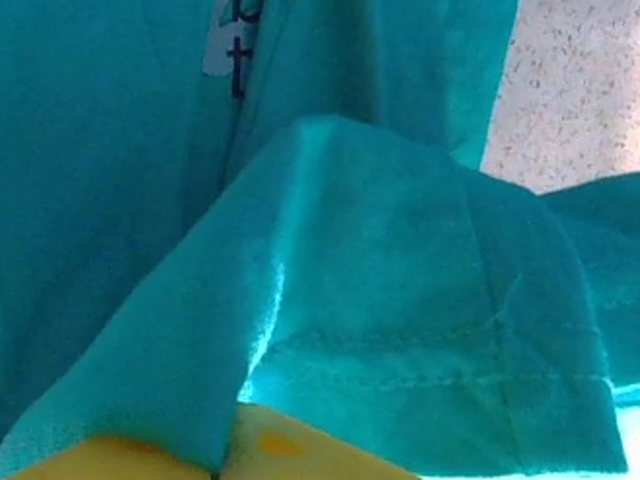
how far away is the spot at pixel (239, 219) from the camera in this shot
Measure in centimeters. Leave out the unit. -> 11
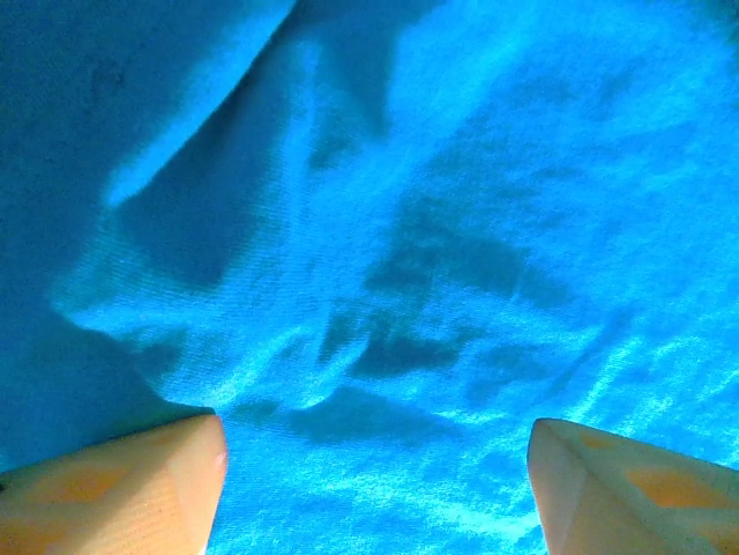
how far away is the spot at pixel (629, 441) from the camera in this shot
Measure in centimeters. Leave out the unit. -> 8
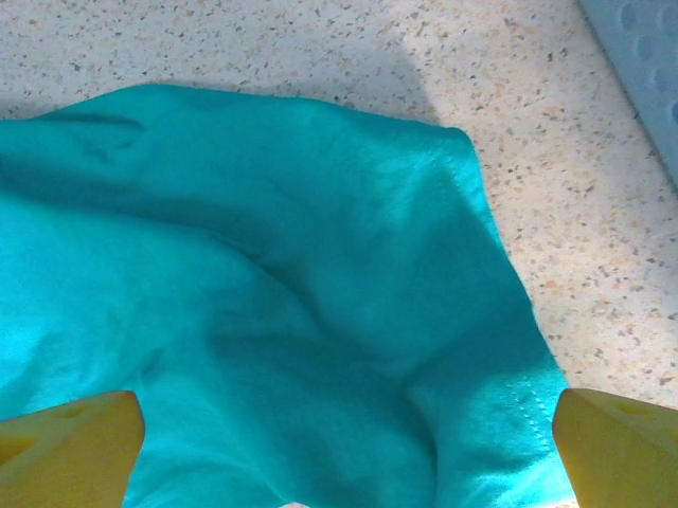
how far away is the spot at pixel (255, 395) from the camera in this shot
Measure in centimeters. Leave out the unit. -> 16
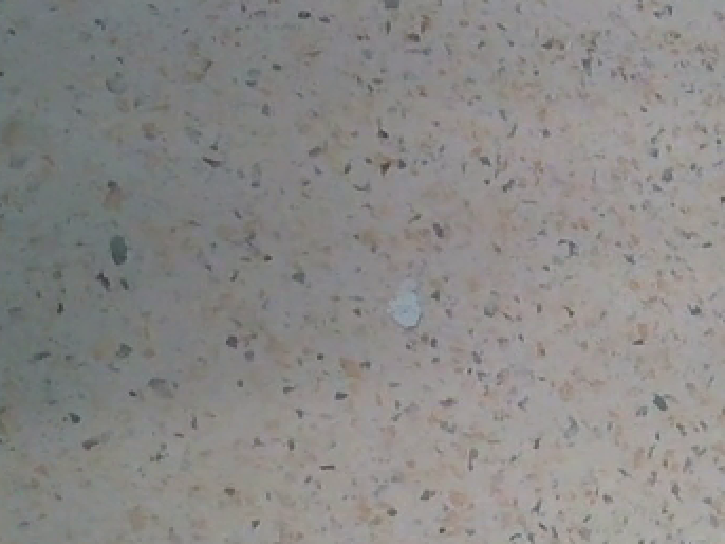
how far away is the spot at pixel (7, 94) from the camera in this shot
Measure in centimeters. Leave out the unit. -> 16
